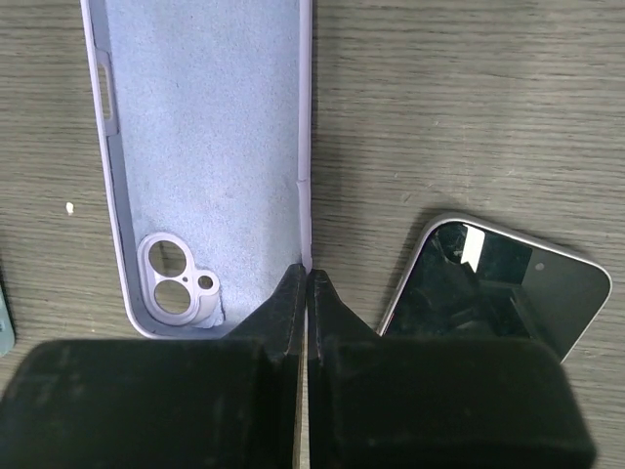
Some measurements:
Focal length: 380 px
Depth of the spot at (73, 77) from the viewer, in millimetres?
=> ~147 millimetres
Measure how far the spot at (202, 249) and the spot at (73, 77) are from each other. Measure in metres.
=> ~0.083 metres
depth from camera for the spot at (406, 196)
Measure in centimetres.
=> ~14.5 centimetres
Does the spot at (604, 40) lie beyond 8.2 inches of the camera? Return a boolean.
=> False
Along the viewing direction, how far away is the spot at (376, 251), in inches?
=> ~6.1 inches
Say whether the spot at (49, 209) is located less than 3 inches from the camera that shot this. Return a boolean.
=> False
